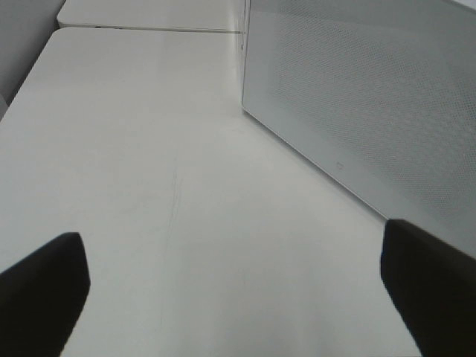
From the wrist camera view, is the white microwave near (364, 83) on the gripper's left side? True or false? false
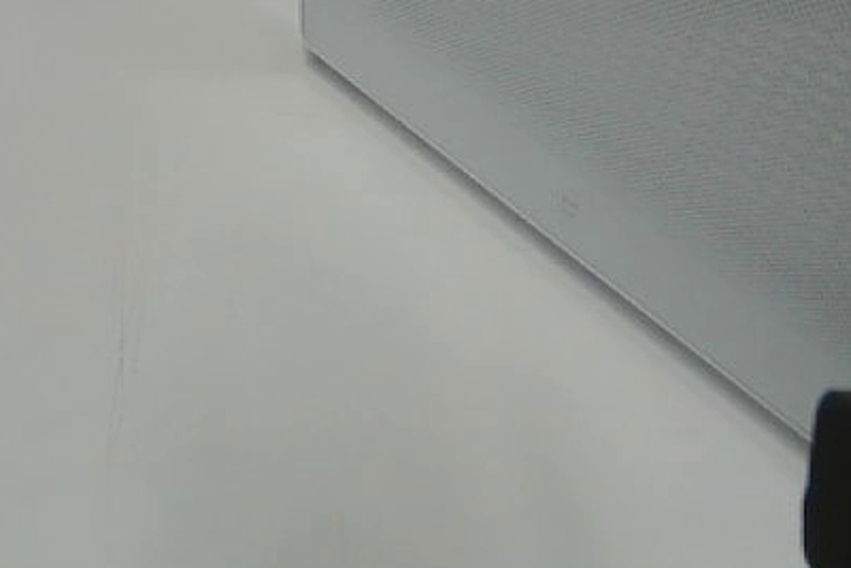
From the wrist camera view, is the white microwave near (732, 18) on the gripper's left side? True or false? false
